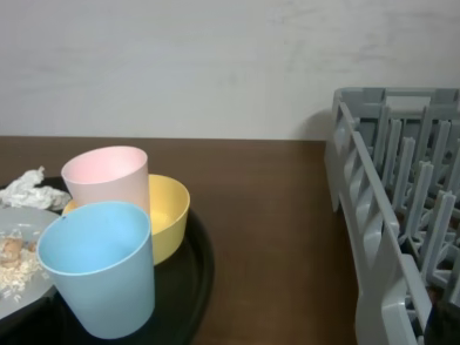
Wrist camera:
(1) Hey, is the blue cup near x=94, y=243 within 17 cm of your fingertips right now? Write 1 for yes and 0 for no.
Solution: 0
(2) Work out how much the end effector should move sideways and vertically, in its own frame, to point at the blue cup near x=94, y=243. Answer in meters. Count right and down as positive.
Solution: [-0.119, 0.101]
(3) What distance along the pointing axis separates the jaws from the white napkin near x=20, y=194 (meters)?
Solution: 0.314
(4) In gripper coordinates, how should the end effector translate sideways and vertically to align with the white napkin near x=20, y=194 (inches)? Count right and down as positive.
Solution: [-10.1, 4.9]
